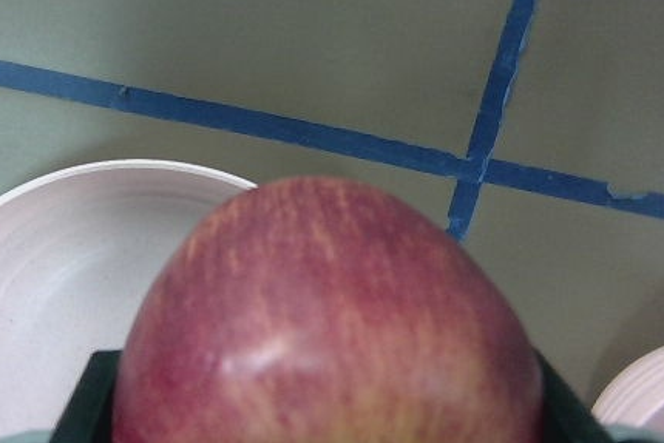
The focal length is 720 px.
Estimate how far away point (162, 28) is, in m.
0.268
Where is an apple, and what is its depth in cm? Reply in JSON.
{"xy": [328, 397], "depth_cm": 9.8}
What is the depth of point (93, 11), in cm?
26.6
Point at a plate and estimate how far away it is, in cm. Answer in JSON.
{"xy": [39, 284], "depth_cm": 28.8}
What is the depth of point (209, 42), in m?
0.269
